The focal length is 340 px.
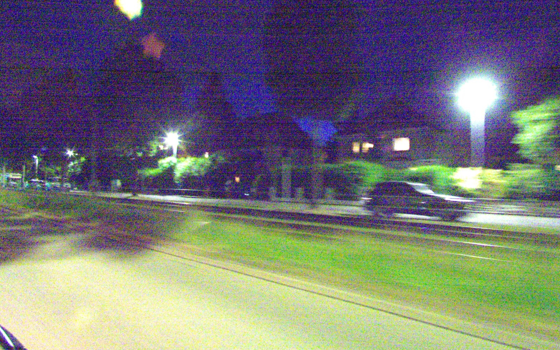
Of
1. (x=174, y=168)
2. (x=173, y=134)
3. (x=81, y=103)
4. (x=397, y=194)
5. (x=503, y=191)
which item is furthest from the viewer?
(x=173, y=134)

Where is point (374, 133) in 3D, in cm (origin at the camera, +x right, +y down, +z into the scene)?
(812, -348, 2922)

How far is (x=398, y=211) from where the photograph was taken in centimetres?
1486

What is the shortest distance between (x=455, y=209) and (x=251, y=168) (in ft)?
92.5

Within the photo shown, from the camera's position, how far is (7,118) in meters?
54.9

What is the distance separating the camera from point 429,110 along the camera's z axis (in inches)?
1424

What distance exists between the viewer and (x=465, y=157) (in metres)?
34.3

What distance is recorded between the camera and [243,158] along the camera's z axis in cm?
3993

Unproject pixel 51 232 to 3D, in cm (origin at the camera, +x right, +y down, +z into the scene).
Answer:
(-688, 167, 1042)

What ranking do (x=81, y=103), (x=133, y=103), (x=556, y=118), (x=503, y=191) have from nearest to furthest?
(x=556, y=118) < (x=503, y=191) < (x=133, y=103) < (x=81, y=103)

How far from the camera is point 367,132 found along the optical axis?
28.7 m

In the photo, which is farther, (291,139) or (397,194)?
(291,139)

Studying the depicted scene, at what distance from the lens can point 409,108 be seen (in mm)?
36528

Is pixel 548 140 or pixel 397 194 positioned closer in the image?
pixel 397 194

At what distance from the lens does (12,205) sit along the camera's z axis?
19567 mm

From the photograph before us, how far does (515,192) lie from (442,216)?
6.93 m

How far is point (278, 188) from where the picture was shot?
90.9ft

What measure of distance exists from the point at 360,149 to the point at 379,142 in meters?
5.73

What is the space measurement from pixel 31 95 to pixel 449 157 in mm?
46613

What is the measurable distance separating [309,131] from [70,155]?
37396mm

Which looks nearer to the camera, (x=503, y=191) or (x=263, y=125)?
(x=503, y=191)

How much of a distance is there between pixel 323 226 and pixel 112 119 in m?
23.5

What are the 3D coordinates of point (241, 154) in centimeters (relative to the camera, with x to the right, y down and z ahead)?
(-445, -225, 3952)
